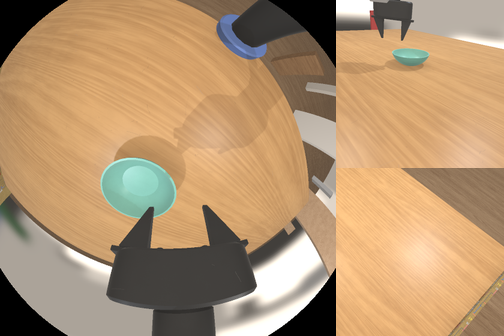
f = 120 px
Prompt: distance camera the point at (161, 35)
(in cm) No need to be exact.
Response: 10

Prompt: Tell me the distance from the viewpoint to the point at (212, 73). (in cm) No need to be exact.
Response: 13

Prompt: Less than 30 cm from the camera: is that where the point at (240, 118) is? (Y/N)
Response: Y.

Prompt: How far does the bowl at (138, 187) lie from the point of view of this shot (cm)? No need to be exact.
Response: 22

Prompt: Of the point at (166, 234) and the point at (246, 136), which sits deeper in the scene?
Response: point at (166, 234)

